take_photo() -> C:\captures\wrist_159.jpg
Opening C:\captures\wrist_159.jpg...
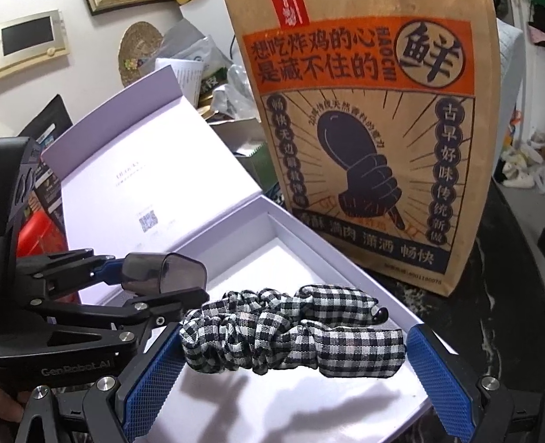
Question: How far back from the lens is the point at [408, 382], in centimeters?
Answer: 13.8

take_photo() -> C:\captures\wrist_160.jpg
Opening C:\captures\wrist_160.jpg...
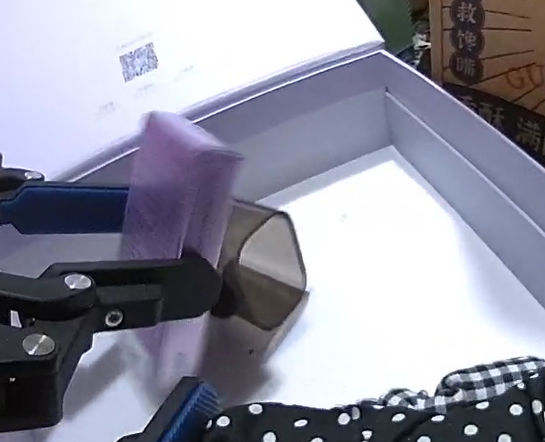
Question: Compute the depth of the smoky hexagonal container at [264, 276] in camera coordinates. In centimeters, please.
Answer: 18.4

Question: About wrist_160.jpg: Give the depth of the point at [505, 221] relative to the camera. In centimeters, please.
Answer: 17.1

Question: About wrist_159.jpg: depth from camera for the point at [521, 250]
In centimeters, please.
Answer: 17.5

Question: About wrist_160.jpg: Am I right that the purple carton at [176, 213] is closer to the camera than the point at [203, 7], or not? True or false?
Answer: true

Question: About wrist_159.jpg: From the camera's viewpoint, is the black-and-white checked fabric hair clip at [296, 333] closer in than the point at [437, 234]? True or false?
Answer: true

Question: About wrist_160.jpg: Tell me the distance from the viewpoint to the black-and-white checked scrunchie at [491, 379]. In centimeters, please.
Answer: 13.1

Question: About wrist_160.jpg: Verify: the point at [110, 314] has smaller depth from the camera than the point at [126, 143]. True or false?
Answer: true

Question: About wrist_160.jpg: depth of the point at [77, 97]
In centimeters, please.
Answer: 23.7

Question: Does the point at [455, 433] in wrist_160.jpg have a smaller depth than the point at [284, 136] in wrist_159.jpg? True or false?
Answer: true

